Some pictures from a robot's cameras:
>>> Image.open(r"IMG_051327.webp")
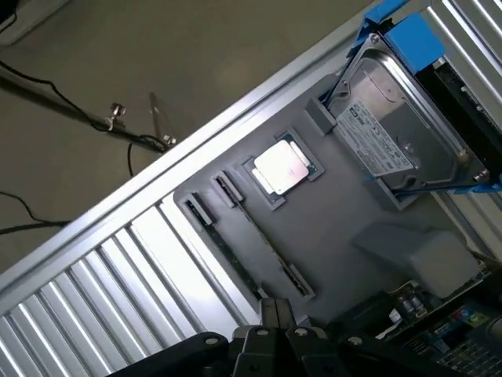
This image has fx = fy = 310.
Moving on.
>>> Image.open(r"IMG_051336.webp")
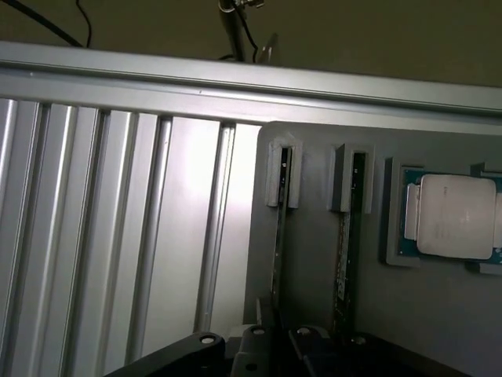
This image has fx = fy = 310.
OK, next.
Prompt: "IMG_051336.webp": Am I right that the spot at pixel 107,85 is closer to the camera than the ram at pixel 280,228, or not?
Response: no

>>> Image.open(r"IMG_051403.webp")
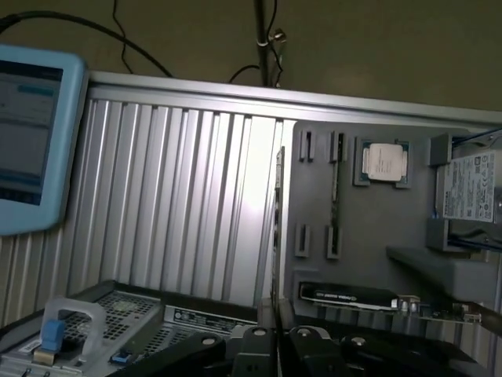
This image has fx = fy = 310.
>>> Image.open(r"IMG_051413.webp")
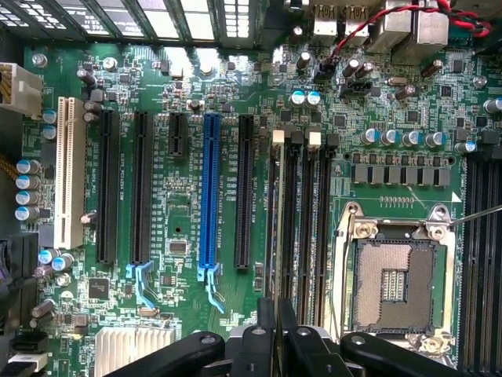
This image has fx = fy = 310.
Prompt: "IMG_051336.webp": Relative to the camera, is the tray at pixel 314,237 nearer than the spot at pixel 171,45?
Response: yes

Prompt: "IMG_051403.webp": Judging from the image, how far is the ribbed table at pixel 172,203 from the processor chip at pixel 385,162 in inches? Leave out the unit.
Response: 10

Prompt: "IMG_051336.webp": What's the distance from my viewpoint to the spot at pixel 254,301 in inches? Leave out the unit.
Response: 7

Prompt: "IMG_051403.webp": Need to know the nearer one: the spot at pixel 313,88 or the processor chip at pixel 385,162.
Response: processor chip at pixel 385,162

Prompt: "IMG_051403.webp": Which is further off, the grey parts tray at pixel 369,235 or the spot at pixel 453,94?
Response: spot at pixel 453,94

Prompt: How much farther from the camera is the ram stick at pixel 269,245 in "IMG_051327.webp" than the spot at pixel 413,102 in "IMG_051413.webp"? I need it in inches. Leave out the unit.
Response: 4

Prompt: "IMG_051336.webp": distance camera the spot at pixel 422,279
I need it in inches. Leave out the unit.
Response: 6

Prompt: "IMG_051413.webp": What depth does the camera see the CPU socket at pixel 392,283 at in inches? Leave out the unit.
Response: 8

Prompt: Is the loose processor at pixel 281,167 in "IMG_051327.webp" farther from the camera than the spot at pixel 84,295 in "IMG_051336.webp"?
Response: yes

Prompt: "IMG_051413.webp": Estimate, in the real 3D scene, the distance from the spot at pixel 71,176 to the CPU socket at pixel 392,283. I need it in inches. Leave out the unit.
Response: 8

